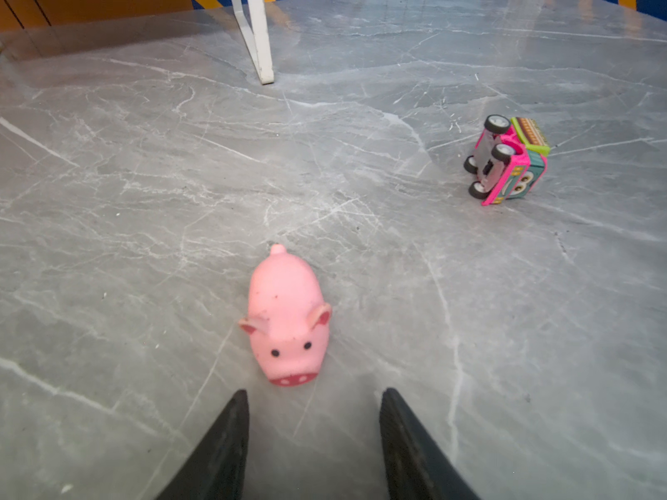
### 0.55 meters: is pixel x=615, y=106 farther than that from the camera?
no

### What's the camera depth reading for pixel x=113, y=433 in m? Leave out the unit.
0.098

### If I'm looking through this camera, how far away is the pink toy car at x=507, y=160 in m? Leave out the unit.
0.149

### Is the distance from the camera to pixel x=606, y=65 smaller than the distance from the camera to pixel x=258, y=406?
no

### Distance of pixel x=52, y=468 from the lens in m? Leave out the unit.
0.092

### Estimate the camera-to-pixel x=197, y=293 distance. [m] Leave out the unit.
0.131

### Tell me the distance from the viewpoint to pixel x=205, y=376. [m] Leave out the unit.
0.110

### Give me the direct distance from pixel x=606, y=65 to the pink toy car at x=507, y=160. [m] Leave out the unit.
0.236

